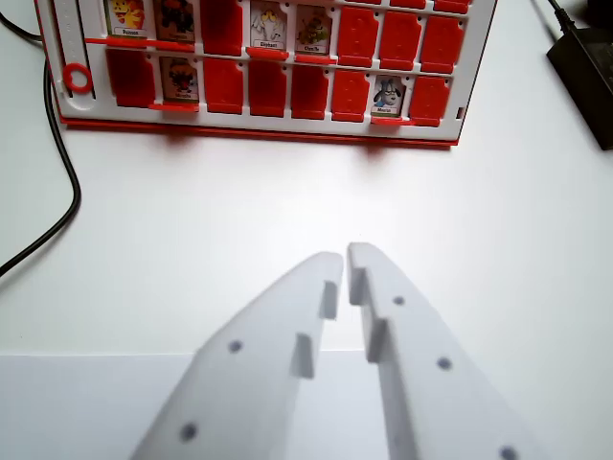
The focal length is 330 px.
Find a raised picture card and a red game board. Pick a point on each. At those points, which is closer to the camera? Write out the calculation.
Raised picture card: at (126, 16), depth ≈ 21.8 cm
Red game board: at (258, 128), depth ≈ 25.7 cm
Compare the depths: 21.8 < 25.7
Closer: raised picture card
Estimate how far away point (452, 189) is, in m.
0.27
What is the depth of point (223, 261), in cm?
22.8
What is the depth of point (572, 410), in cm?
21.7
